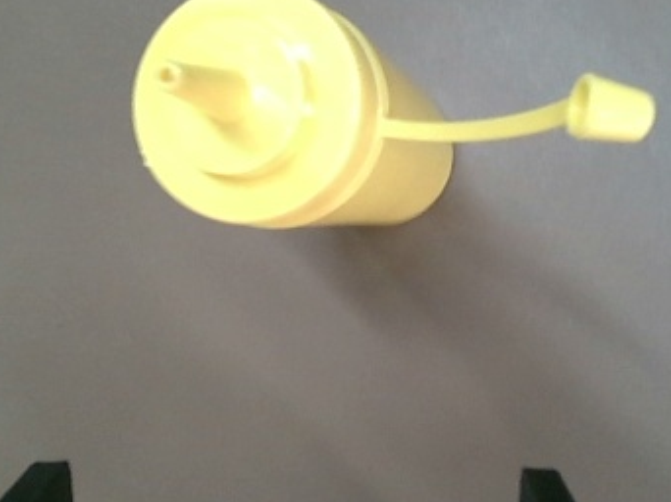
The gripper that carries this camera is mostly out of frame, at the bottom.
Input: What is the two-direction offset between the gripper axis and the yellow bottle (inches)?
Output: left: 0.3 inches / up: 3.1 inches
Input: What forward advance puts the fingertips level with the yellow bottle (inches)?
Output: approximately 0.8 inches
